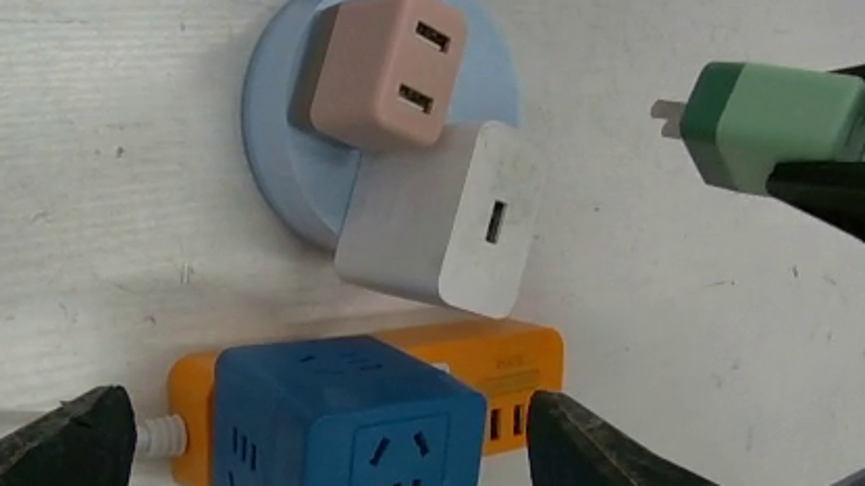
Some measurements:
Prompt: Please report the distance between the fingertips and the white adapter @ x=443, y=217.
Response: 99 mm

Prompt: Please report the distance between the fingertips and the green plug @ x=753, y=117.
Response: 164 mm

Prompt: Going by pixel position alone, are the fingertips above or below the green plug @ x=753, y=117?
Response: below

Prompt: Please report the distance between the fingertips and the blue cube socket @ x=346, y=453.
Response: 63 mm

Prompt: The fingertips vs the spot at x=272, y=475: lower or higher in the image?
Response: higher

